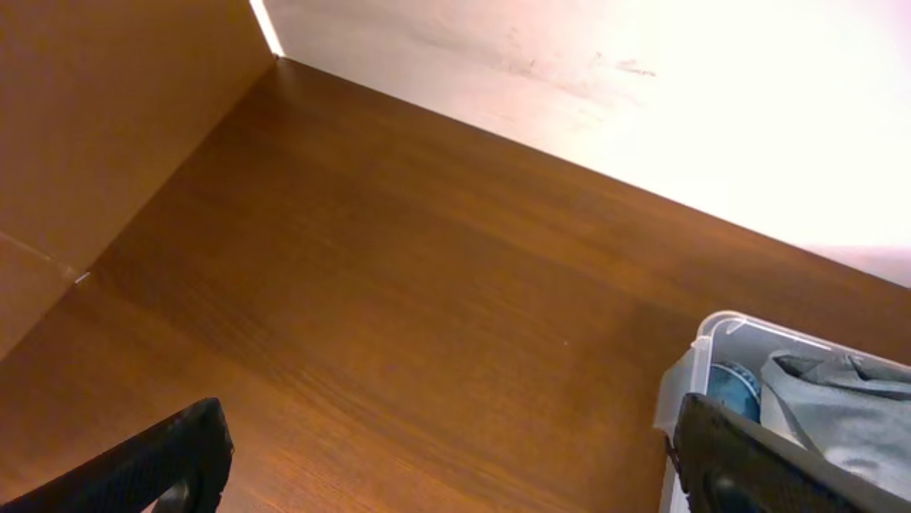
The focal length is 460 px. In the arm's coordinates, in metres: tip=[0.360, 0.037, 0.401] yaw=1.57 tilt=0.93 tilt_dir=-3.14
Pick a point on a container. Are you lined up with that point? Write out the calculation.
Container: at (738, 339)
Where the gripper would land if it went straight down: (461, 478)
Offset right in the image ≈ 0.242 m
Offset up in the image ≈ 0.107 m
Image right, in the arm's axes = (cos(yaw), sin(yaw)) = (cos(1.57), sin(1.57)) = (0.001, 1.000)
Image up, in the arm's axes = (-sin(yaw), cos(yaw)) = (-1.000, 0.001)
Move = offset right × image right + offset up × image up = 0.242 × (0.001, 1.000) + 0.107 × (-1.000, 0.001) = (-0.107, 0.242) m
Goal = tip + move = (0.360, 0.037) + (-0.107, 0.242) = (0.253, 0.279) m
Distance to move = √((-0.107)² + 0.242²) = 0.265 m
Lined up (within 0.02 m)? 0.265 ≥ 0.02, so no
